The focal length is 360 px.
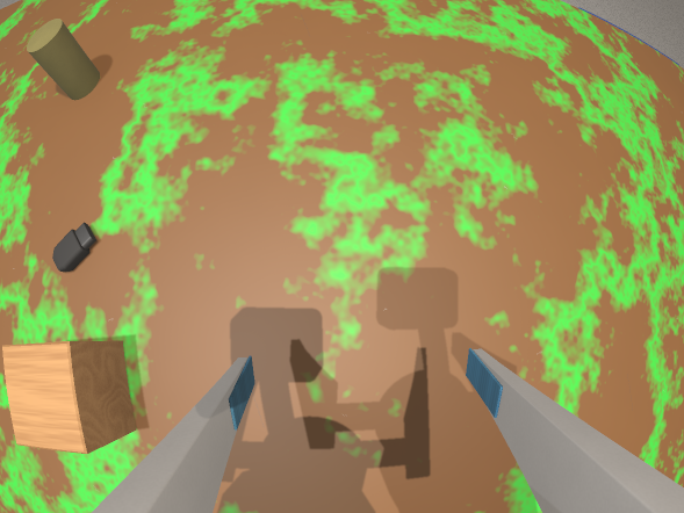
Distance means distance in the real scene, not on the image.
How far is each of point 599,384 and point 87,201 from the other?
0.42 metres

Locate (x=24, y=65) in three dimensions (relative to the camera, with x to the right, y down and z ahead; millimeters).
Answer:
(-355, -218, 245)

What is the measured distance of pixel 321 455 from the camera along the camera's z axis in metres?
0.20

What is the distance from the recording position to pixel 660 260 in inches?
9.46

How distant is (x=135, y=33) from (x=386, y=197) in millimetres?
289

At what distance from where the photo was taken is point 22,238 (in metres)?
0.21

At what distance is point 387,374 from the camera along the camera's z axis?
208 mm

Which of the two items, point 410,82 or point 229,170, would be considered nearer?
point 229,170

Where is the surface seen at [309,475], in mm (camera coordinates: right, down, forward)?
(-20, 136, 191)

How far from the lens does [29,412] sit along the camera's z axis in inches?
5.13

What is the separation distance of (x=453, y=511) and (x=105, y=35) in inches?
20.05

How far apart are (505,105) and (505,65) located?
0.164 feet

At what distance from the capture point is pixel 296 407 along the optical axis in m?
0.20

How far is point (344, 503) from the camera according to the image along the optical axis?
188 mm

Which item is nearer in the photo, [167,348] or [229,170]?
[167,348]

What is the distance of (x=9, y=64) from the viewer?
0.25 m
